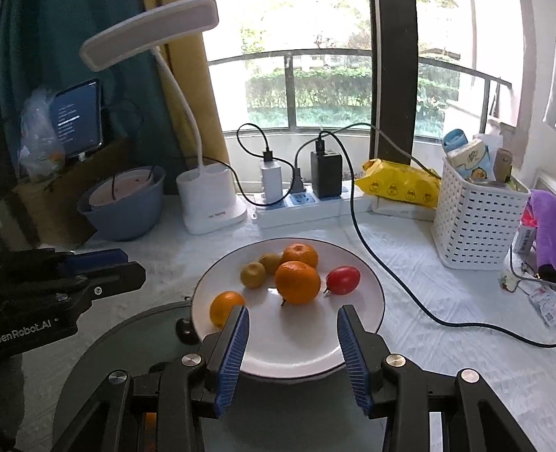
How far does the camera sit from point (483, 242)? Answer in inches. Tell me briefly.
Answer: It's roughly 9.0 inches from the lens.
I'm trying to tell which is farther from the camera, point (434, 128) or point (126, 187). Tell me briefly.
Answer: The farther one is point (434, 128).
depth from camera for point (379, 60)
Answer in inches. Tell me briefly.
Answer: 13.6 inches from the camera.
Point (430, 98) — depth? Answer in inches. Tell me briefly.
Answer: Approximately 61.3 inches.
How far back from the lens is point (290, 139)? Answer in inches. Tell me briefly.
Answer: Close to 70.9 inches.
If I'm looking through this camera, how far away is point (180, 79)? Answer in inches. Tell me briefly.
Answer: It's 12.9 inches away.
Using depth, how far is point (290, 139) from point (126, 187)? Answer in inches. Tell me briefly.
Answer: Looks like 60.8 inches.
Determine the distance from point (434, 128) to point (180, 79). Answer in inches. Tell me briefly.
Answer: roughly 79.7 inches
